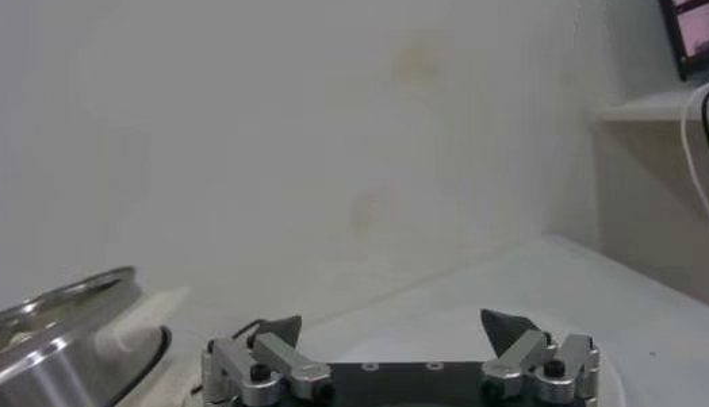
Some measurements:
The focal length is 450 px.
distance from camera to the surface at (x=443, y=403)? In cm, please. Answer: Estimated at 13.7 cm.
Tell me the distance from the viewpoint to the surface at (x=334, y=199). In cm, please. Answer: Looks like 67.3 cm.
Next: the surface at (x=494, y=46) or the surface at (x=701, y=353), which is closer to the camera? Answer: Going with the surface at (x=701, y=353).
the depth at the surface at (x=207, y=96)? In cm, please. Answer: It's about 64.3 cm away.
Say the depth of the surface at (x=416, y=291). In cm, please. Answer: 66.9 cm.
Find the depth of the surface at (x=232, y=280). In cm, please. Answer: That's 68.1 cm.
